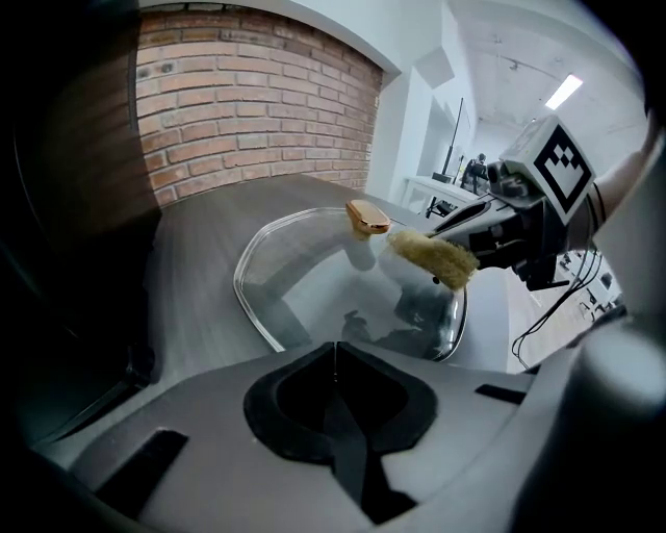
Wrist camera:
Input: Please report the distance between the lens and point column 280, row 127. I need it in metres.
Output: 0.491 metres
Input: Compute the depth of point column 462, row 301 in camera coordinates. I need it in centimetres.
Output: 16.8 centimetres
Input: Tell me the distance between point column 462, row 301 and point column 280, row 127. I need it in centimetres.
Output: 77.7 centimetres
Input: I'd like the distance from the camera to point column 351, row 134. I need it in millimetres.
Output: 739 millimetres
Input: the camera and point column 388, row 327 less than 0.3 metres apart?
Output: Yep
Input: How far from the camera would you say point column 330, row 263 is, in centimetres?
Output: 20.5 centimetres
